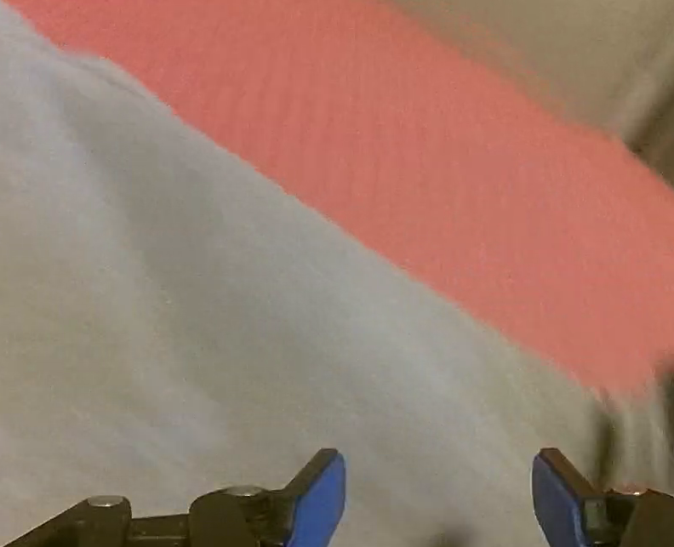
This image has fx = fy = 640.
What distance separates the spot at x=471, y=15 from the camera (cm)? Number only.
174.9

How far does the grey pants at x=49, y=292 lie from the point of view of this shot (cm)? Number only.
19.4

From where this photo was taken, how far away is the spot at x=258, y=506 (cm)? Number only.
10.2

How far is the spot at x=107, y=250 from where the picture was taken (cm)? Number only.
21.3

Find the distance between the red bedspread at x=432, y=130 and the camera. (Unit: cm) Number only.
41.4

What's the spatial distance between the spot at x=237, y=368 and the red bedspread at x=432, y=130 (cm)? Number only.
26.7

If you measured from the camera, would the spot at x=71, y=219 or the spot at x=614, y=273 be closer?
spot at x=71, y=219

